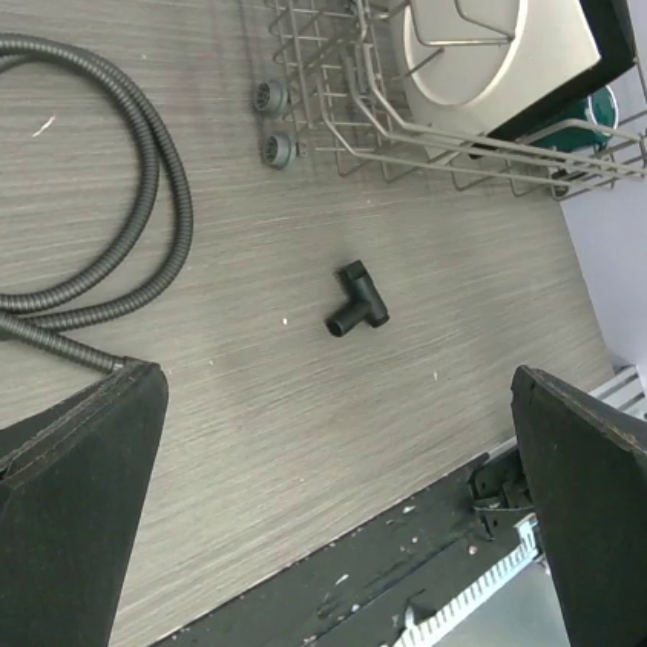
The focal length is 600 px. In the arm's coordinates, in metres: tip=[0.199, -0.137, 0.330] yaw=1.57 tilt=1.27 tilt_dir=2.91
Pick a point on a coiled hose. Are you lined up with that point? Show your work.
Coiled hose: at (174, 203)
Where the gripper would land, going straight down: (48, 445)
Gap right in the picture ≈ 0.066 m
Gap up in the picture ≈ 0.192 m
Picture right, in the arm's axes = (cos(yaw), sin(yaw)) = (cos(1.57), sin(1.57)) = (0.001, 1.000)
Picture up, in the arm's axes = (-sin(yaw), cos(yaw)) = (-1.000, 0.001)
Move = gap right × picture right + gap up × picture up = 0.066 × (0.001, 1.000) + 0.192 × (-1.000, 0.001) = (-0.192, 0.066) m
Goal = tip + move = (0.199, -0.137) + (-0.192, 0.066) = (0.007, -0.071) m
Distance to move = √((-0.192)² + 0.066²) = 0.203 m
Lined up (within 0.02 m)? 0.203 ≥ 0.02, so no
